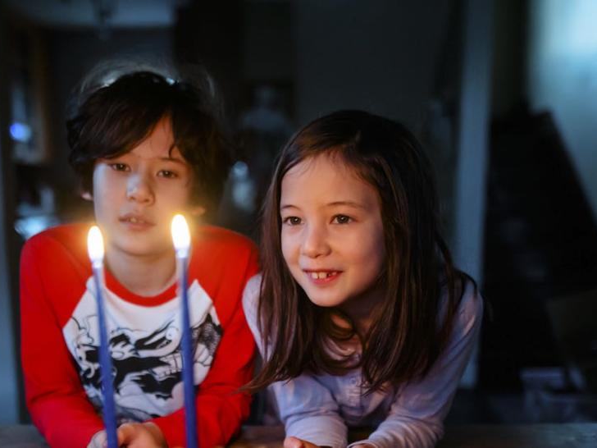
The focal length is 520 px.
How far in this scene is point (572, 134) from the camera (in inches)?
147

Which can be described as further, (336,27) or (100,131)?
(336,27)

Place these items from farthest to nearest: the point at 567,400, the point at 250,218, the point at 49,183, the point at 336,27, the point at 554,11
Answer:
1. the point at 554,11
2. the point at 49,183
3. the point at 336,27
4. the point at 567,400
5. the point at 250,218

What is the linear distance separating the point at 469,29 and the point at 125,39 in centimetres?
302

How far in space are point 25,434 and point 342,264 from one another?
20.5 inches

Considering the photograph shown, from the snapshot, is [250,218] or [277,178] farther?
[250,218]

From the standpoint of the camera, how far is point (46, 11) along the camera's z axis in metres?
4.16

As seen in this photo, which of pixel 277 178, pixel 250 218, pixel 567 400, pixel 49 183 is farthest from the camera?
pixel 49 183

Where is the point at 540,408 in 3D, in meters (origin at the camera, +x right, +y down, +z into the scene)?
(0.79, 0.60, 1.76)

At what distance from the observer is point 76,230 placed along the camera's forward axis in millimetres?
787

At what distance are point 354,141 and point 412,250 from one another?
0.16 meters

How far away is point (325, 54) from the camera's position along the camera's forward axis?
7.92 ft

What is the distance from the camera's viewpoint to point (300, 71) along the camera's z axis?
264 centimetres

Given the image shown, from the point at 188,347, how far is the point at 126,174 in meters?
0.33

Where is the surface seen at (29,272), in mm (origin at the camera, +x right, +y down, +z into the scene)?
(-399, 72, 748)

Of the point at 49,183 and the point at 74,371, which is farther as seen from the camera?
the point at 49,183

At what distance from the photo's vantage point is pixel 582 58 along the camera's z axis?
3.55m

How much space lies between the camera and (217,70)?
265 cm

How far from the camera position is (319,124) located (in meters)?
0.68

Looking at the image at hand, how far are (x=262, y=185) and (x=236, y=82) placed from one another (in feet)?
7.58

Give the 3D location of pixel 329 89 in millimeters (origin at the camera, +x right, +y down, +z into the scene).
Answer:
(136, -606, 2375)

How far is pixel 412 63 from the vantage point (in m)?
2.31

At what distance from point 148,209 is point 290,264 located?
0.21 metres
